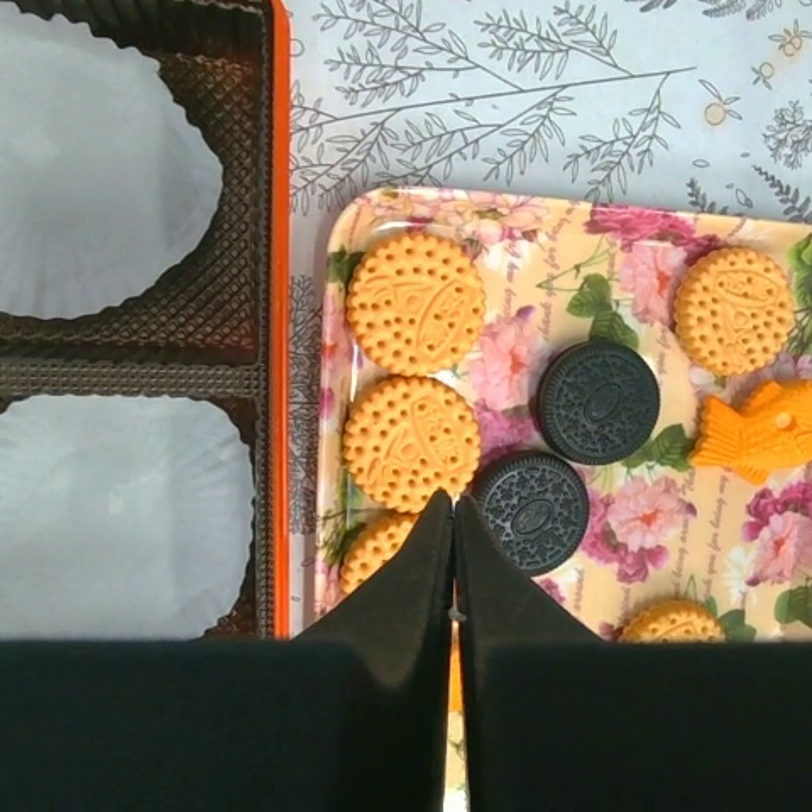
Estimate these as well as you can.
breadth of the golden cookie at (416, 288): 4.6 centimeters.
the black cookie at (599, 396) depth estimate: 26.3 centimeters.
